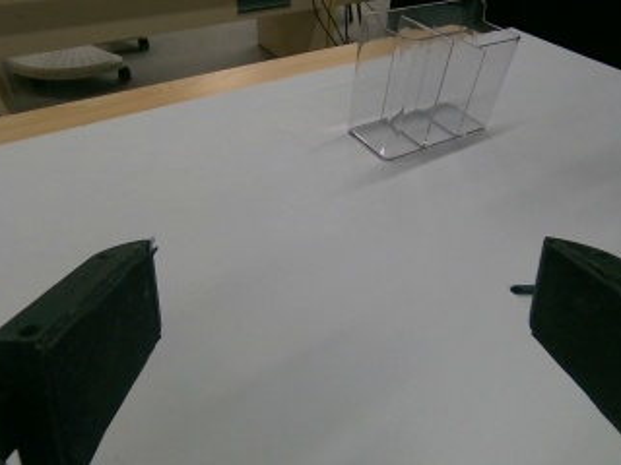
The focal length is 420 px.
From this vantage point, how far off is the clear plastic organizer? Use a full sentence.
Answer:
In camera coordinates, the clear plastic organizer has a depth of 12.2 inches.
